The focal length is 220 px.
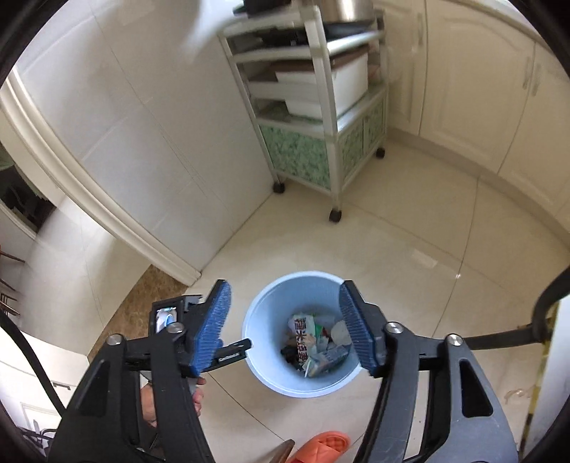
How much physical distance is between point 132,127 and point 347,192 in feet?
2.45

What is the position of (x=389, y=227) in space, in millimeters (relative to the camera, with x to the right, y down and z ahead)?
(371, -10, 692)

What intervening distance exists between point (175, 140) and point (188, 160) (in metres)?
0.08

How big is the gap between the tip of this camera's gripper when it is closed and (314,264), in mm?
595

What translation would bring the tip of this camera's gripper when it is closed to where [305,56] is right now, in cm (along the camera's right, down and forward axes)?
(5.1, -41.2, 23.5)

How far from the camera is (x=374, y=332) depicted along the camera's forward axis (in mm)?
75

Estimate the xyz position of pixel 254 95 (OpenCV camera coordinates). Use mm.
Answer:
(-83, -409, 575)

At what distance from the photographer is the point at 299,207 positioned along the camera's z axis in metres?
0.84

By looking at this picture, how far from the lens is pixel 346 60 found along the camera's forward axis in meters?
0.40

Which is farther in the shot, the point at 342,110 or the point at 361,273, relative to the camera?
the point at 361,273

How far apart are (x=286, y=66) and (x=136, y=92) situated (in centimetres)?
36.5

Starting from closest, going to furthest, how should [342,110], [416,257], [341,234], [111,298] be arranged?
1. [342,110]
2. [416,257]
3. [341,234]
4. [111,298]

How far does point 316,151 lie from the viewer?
0.60 meters

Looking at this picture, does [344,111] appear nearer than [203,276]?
Yes

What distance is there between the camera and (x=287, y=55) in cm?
38.4

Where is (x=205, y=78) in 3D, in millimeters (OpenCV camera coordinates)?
(-203, -402, 456)

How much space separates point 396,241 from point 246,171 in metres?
0.57

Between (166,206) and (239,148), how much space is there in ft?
0.98

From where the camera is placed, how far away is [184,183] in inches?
23.22

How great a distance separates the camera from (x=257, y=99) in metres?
0.60

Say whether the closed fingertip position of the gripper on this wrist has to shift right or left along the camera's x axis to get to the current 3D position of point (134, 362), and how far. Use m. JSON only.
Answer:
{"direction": "left", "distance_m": 0.057}

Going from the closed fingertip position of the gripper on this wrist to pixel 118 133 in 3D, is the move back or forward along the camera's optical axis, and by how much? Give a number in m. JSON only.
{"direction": "forward", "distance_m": 0.244}

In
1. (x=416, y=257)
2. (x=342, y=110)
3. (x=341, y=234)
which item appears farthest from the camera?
(x=341, y=234)

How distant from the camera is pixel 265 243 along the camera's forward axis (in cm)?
80.1

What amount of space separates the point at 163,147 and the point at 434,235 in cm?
87.4

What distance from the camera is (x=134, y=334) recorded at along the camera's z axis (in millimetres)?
729

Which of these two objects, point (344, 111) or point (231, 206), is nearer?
point (344, 111)
